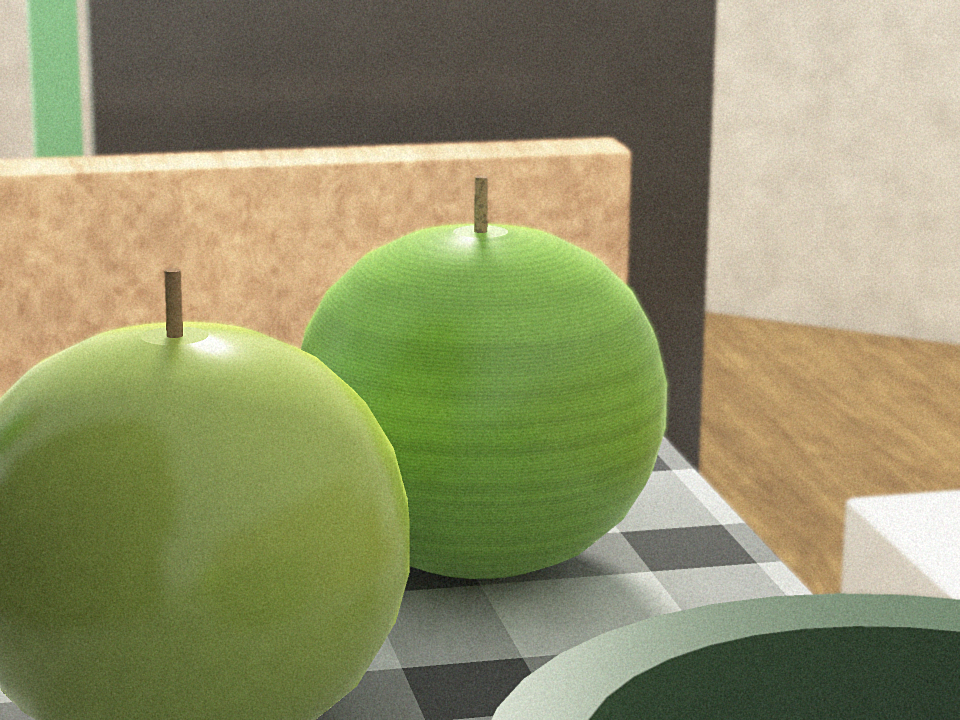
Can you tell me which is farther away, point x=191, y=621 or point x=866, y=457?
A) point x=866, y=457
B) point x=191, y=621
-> A)
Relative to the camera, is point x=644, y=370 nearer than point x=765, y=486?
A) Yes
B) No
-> A)
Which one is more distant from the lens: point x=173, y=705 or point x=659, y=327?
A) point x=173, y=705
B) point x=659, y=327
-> B)
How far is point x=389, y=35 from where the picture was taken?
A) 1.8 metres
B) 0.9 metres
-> A)
